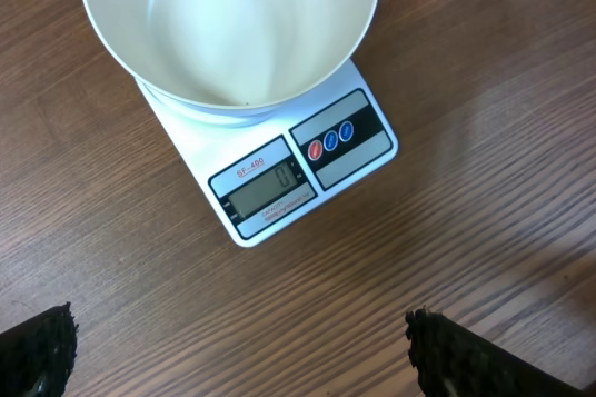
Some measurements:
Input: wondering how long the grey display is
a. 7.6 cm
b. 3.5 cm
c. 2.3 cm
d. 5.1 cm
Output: d
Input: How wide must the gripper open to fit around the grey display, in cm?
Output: 2.0 cm
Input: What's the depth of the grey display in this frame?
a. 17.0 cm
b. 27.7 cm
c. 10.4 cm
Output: b
